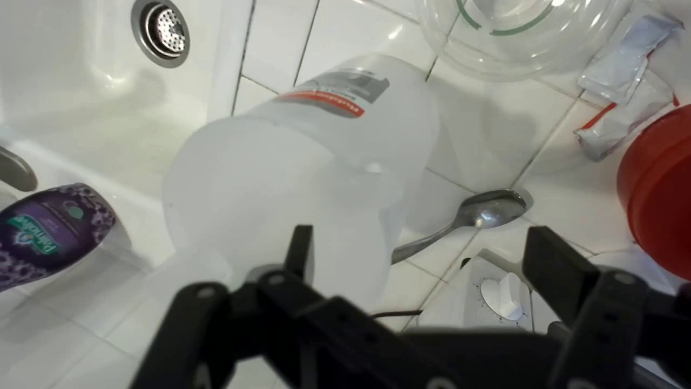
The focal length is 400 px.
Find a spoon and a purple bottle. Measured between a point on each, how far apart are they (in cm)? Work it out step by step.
Spoon: pixel (488, 210), depth ≈ 35.2 cm
Purple bottle: pixel (54, 235), depth ≈ 49.4 cm
Gap across the image ≈ 49.1 cm
Depth gap = 49.4 − 35.2 = 14.2 cm
Distance = √(gap across the image² + depth gap²) = √(49.1² + 14.2²) = 51.1 cm
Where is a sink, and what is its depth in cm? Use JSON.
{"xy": [97, 108], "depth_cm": 67.7}
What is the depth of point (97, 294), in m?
0.556
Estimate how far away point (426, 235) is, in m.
0.413
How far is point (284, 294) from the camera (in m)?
0.108
